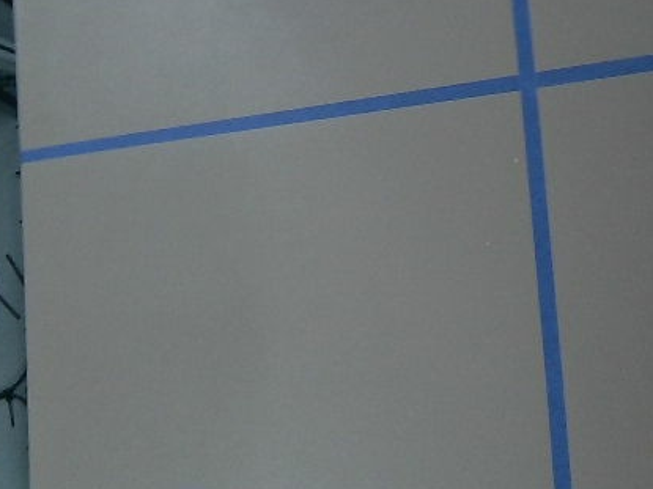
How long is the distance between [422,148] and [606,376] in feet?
0.597

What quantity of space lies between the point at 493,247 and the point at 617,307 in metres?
0.082

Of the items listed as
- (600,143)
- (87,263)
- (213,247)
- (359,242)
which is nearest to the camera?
(600,143)

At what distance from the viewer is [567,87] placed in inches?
17.49

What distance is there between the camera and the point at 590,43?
1.444ft

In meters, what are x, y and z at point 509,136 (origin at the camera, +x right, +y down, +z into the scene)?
(0.115, -0.069, 0.457)

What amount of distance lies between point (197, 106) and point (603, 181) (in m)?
0.294

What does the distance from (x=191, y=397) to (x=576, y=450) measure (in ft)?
0.881

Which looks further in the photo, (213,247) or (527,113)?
(213,247)

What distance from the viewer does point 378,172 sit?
1.607 ft

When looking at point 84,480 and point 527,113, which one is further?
point 84,480

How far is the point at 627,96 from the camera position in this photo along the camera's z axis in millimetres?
431

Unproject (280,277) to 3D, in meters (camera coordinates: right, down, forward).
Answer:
(-0.032, 0.023, 0.514)

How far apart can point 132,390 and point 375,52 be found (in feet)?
1.002

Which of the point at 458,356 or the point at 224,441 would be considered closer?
the point at 458,356

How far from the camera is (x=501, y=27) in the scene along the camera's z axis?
46.2cm

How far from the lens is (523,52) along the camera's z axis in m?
0.456

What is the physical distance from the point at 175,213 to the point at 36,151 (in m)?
0.142

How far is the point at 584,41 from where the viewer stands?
0.442m

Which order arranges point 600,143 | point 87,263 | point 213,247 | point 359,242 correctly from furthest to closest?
point 87,263 → point 213,247 → point 359,242 → point 600,143

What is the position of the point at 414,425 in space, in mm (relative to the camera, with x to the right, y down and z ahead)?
(57, 117, 471)

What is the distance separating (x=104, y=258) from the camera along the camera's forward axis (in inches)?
22.56

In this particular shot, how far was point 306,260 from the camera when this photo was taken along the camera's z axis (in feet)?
1.664
